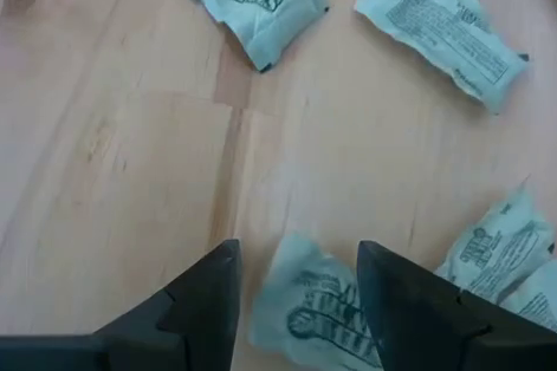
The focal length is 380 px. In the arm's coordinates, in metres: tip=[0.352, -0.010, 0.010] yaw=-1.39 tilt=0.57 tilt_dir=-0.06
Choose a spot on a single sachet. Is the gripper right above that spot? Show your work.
Single sachet: pixel (311, 317)
Spot straight below the gripper: (301, 257)
Error right in the picture ~ 0.003 m
Error up in the picture ~ -0.017 m
Picture right, in the arm's axes = (cos(yaw), sin(yaw)) = (cos(-1.39), sin(-1.39)) = (0.180, -0.984)
Picture up, in the arm's axes = (-sin(yaw), cos(yaw)) = (0.984, 0.180)
Move = error right * picture right + error up * picture up = 0.003 * (0.180, -0.984) + (-0.017) * (0.984, 0.180) = (-0.016, -0.006) m
Target = tip + move = (0.352, -0.010) + (-0.016, -0.006) = (0.336, -0.016) m
Distance to move = sqrt((-0.016)**2 + (-0.006)**2) = 0.017 m
Lined up (within 0.02 m)? 0.017 < 0.02, so yes
